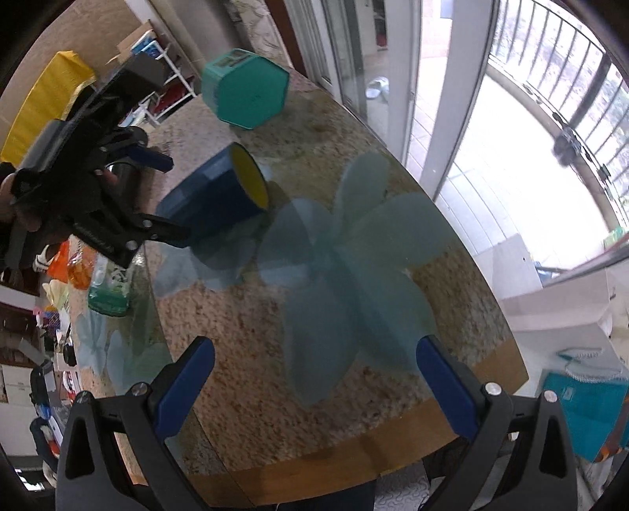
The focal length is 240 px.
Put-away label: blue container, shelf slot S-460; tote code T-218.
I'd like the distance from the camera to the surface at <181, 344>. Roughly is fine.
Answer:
about 23 cm
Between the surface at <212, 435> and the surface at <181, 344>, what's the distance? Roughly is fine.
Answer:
about 11 cm
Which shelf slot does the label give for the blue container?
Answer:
The label gives shelf slot S-460.
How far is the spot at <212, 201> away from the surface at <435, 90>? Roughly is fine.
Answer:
about 73 cm
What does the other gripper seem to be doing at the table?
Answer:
Handling a dark blue container
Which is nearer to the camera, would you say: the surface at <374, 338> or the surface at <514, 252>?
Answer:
the surface at <374, 338>
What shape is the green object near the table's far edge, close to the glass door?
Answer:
Hexagonal
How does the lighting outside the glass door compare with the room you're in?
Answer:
Much brighter, nearly washed out
